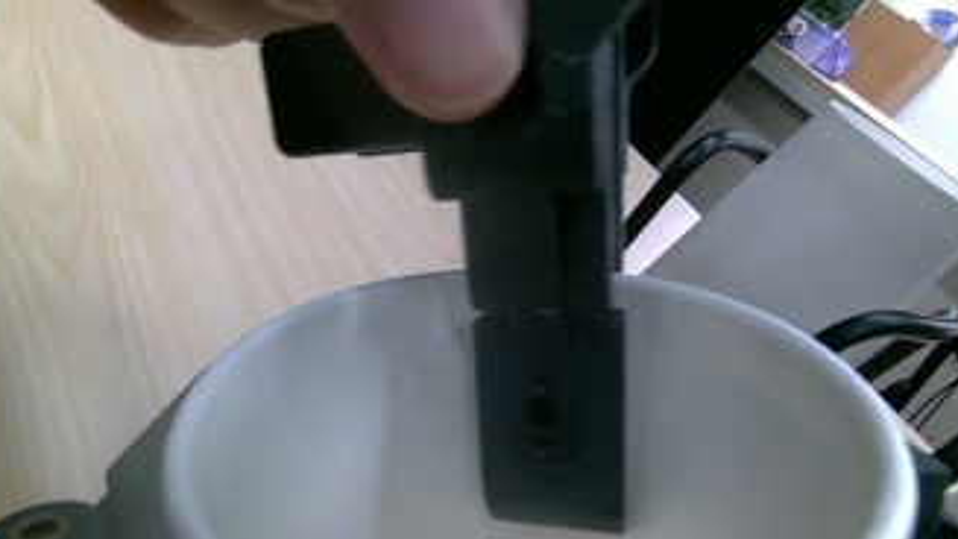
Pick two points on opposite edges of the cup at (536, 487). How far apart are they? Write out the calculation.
Real size: about 7.4 cm
Edge pixels: (165, 487), (912, 487)
Apparent size = 912 - 165 = 747 px
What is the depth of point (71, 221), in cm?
22.1
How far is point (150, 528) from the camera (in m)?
0.065
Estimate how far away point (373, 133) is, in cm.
9.0
